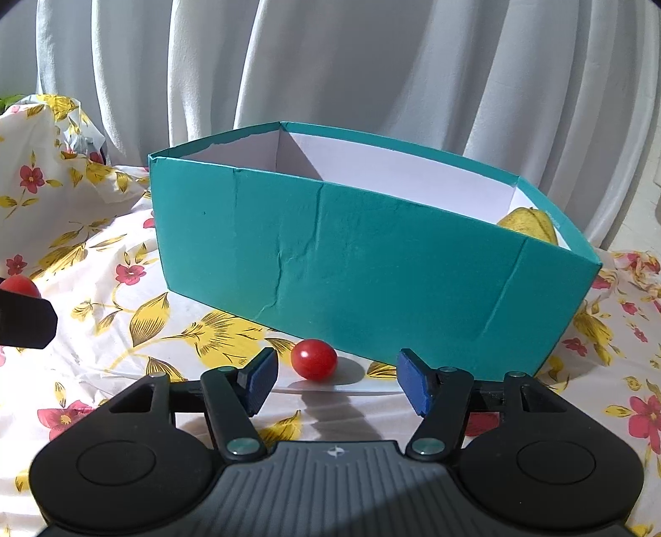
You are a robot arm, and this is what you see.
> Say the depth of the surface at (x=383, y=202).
14.2 centimetres.
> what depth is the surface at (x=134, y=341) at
18.1 centimetres.
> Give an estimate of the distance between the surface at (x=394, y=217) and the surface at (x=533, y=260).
7.4 centimetres.
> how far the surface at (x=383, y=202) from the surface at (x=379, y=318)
7.0 centimetres.
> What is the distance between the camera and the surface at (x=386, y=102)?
39.9 centimetres.
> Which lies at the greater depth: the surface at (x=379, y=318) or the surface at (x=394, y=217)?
The surface at (x=379, y=318).
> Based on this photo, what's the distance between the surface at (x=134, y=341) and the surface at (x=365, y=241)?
16.7 centimetres.
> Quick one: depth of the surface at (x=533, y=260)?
13.2 centimetres.
